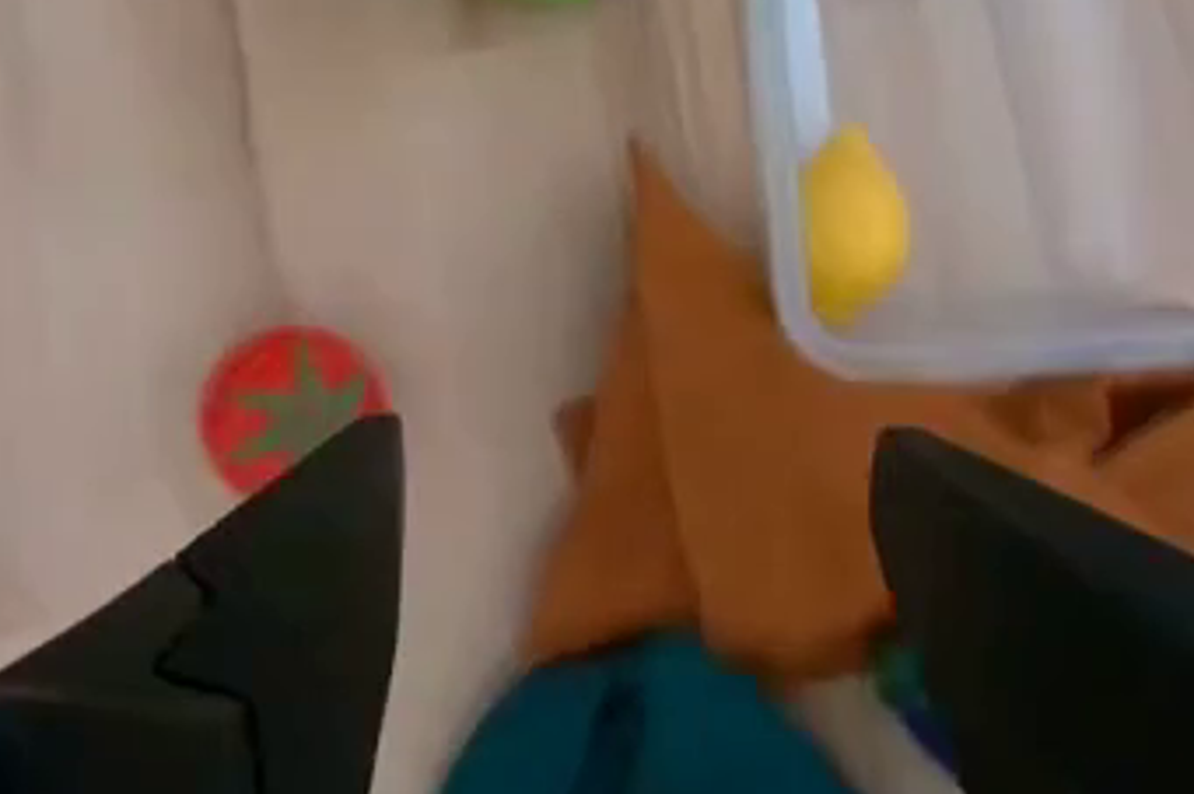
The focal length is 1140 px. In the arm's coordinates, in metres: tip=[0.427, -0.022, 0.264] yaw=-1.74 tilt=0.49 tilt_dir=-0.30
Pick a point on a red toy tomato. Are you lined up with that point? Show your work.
Red toy tomato: at (295, 386)
Spot straight below the gripper: (502, 441)
Error right in the picture ≈ -0.061 m
Error up in the picture ≈ 0.016 m
Picture right, in the arm's axes = (cos(yaw), sin(yaw)) = (cos(-1.74), sin(-1.74)) = (-0.168, -0.986)
Picture up, in the arm's axes = (-sin(yaw), cos(yaw)) = (0.986, -0.168)
Move = error right × picture right + error up × picture up = -0.061 × (-0.168, -0.986) + 0.016 × (0.986, -0.168) = (0.026, 0.057) m
New position = tip + move = (0.427, -0.022) + (0.026, 0.057) = (0.453, 0.035) m
Distance to move = √(0.026² + 0.057²) = 0.063 m
Lined up (within 0.02 m)? 0.063 ≥ 0.02, so no
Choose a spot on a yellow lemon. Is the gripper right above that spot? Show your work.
Yellow lemon: at (849, 187)
Spot straight below the gripper: (502, 441)
Error right in the picture ≈ 0.103 m
Error up in the picture ≈ 0.076 m
Picture right, in the arm's axes = (cos(yaw), sin(yaw)) = (cos(-1.74), sin(-1.74)) = (-0.168, -0.986)
Picture up, in the arm's axes = (-sin(yaw), cos(yaw)) = (0.986, -0.168)
Move = error right × picture right + error up × picture up = 0.103 × (-0.168, -0.986) + 0.076 × (0.986, -0.168) = (0.058, -0.114) m
New position = tip + move = (0.427, -0.022) + (0.058, -0.114) = (0.485, -0.136) m
Distance to move = √(0.058² + (-0.114)²) = 0.128 m
Lined up (within 0.02 m)? 0.128 ≥ 0.02, so no
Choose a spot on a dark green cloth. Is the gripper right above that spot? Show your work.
Dark green cloth: at (646, 788)
Spot straight below the gripper: (502, 441)
Error right in the picture ≈ 0.039 m
Error up in the picture ≈ -0.098 m
Picture right, in the arm's axes = (cos(yaw), sin(yaw)) = (cos(-1.74), sin(-1.74)) = (-0.168, -0.986)
Picture up, in the arm's axes = (-sin(yaw), cos(yaw)) = (0.986, -0.168)
Move = error right × picture right + error up × picture up = 0.039 × (-0.168, -0.986) + (-0.098) × (0.986, -0.168) = (-0.103, -0.022) m
New position = tip + move = (0.427, -0.022) + (-0.103, -0.022) = (0.324, -0.044) m
Distance to move = √((-0.103)² + (-0.022)²) = 0.105 m
Lined up (within 0.02 m)? 0.105 ≥ 0.02, so no
